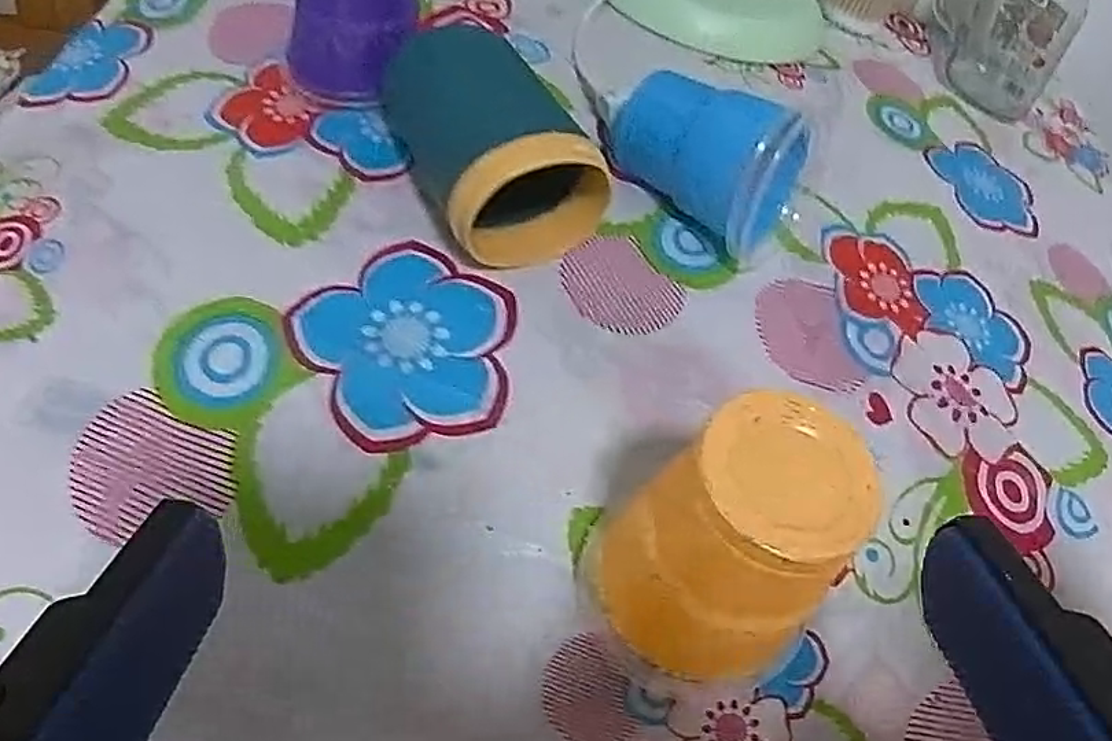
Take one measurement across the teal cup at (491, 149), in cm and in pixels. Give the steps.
True size ~ 11.7 cm
Edges: (408, 38), (568, 251)
Size in the image = sqrt((568 - 408)**2 + (251 - 38)**2) = 266 px
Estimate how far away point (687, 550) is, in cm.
20.8
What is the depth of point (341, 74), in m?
0.38
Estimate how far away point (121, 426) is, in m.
0.25
